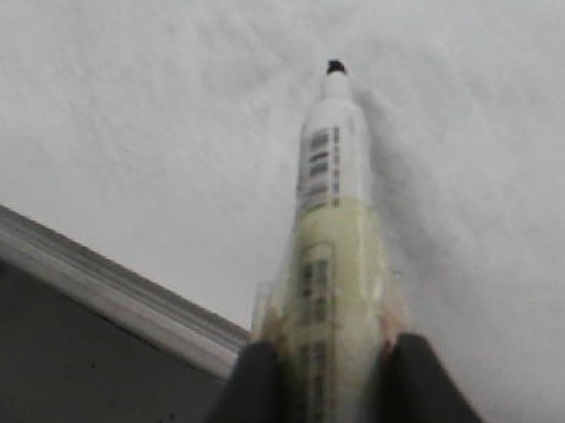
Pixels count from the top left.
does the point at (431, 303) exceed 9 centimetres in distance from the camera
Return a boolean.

true

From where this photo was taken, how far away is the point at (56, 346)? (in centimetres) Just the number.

122

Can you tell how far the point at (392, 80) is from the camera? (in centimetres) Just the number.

20

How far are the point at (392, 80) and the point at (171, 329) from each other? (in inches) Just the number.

5

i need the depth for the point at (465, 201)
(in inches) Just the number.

8

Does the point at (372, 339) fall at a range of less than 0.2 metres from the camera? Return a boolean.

true

